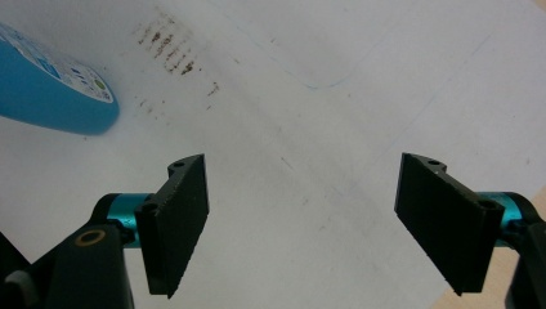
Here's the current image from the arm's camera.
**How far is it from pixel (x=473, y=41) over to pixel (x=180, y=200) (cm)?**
Approximately 30.3cm

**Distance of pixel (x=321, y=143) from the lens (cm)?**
Approximately 26.0cm

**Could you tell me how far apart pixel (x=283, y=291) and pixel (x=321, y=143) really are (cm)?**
Approximately 14.0cm

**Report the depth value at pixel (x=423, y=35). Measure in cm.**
Approximately 26.2cm

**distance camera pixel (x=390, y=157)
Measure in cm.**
Approximately 25.7cm

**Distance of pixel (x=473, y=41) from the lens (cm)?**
Approximately 26.0cm

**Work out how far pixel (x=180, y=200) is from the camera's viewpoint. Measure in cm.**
Approximately 8.0cm

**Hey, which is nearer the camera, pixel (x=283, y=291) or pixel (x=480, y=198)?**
Pixel (x=480, y=198)

